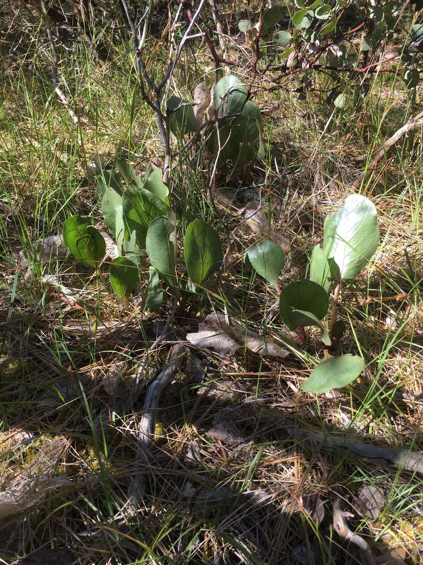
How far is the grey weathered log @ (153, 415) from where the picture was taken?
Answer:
It's about 67.6 centimeters away.
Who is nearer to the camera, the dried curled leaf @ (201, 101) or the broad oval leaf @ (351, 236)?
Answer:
The broad oval leaf is in front.
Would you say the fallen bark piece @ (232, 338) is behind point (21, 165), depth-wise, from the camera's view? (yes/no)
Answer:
No.
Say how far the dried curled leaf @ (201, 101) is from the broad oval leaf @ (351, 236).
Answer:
Around 40.8 centimeters.
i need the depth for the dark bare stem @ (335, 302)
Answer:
Approximately 74.4 centimeters.
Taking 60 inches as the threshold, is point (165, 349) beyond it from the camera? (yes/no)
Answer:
No.
